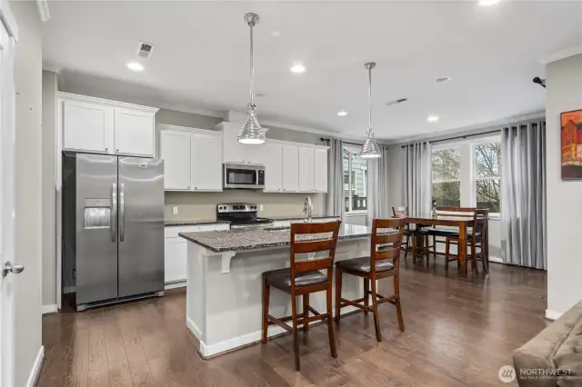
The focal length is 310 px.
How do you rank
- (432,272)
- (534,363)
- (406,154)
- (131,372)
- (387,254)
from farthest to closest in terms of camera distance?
(406,154) > (432,272) > (387,254) > (131,372) > (534,363)

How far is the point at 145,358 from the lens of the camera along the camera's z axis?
2.42 m

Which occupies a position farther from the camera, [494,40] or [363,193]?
[363,193]

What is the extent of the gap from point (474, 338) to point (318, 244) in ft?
5.62

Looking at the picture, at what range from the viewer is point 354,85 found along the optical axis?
398cm

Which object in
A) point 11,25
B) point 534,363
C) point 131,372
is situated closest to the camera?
point 534,363

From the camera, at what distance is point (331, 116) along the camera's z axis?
217 inches

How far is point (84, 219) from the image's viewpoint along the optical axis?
3475mm

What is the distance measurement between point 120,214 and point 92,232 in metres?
0.34

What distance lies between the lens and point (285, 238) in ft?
8.44

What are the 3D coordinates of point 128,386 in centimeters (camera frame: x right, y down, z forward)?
(-108, 128, 207)

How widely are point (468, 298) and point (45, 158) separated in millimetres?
5160

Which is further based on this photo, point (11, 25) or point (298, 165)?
point (298, 165)

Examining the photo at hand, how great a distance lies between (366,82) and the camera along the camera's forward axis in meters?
3.86

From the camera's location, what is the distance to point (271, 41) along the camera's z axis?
2834 mm

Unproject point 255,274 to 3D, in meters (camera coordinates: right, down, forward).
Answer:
(-0.31, 0.71, 2.73)

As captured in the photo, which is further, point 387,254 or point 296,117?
point 296,117

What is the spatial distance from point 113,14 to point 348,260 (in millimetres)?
2864

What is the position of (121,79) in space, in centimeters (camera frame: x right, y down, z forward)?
(-203, -137, 374)

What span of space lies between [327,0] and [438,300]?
11.3 feet

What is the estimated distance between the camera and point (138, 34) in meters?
2.72

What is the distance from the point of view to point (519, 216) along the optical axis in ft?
17.9

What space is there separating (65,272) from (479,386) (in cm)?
437
